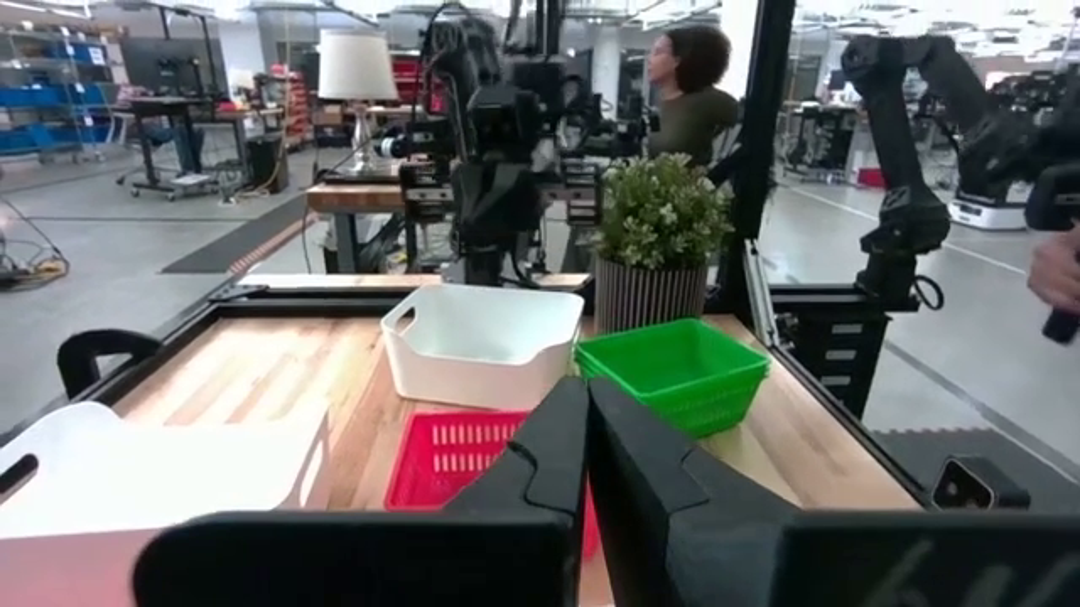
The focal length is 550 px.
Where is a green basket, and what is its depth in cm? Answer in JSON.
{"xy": [677, 363], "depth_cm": 59.5}
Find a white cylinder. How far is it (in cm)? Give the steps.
Pixel: (355, 51)
Opposite edges: (319, 65), (390, 65)
Apparent size = 390 - 319 = 71 px
True size: about 21.6 cm
Depth = focal length * true size / apparent size = 550 * 21.6 / 71 = 167.3 cm
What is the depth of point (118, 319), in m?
2.704
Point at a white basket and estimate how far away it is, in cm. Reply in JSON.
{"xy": [459, 334], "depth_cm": 67.2}
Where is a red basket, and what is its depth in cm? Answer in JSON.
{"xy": [456, 440], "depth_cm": 45.6}
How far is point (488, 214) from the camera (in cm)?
53.3
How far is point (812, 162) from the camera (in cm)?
507.2
